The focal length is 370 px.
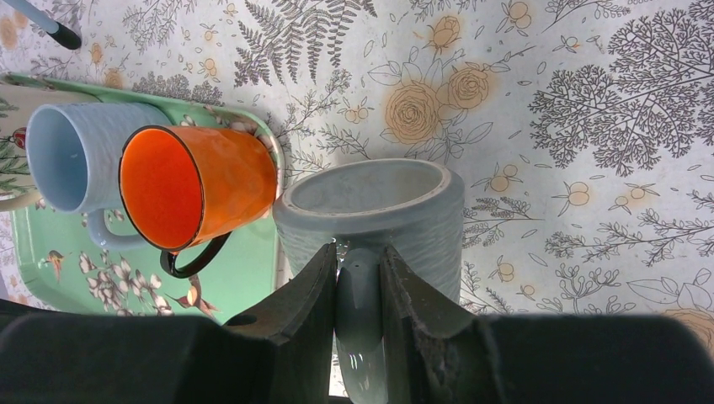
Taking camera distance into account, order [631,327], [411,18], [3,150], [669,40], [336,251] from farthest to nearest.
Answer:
[3,150] > [411,18] > [669,40] > [336,251] > [631,327]

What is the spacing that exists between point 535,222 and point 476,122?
0.08 m

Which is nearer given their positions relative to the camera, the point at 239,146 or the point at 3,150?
the point at 239,146

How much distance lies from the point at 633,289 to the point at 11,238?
781 mm

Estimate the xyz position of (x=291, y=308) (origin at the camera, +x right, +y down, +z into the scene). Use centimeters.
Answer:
(-1.5, 2.3, 8.2)

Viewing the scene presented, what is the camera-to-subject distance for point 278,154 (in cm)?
30.5

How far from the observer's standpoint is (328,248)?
13.4 centimetres

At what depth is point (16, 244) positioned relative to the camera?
1.718 feet

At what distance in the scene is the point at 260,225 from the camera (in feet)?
1.09

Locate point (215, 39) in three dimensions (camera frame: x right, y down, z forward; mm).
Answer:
(-127, -147, 319)

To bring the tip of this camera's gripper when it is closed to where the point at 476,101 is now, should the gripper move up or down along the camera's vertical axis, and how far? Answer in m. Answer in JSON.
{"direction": "up", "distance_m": 0.087}

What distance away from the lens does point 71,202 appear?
1.039ft

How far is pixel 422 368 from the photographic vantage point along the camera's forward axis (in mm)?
57

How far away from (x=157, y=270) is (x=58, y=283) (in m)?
0.23

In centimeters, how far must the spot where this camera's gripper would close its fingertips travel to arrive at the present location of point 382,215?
1.9

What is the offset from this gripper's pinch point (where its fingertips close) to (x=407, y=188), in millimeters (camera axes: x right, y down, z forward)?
(26, -28, 44)

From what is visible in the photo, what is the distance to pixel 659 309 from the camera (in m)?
0.22

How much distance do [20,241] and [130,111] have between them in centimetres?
37.8

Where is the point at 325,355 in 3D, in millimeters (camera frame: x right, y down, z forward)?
(-11, 45, 110)

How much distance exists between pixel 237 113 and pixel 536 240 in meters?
0.25

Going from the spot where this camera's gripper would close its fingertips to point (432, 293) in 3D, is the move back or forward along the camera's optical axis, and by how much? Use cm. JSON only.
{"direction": "back", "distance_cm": 5.8}

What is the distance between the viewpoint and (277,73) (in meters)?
0.30

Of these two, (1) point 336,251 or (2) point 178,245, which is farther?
(2) point 178,245

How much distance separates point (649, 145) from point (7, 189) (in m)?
0.50

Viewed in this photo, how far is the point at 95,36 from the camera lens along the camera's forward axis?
384 mm

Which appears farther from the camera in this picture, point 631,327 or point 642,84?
point 642,84

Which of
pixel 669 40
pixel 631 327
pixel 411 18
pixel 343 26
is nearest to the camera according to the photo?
pixel 631 327
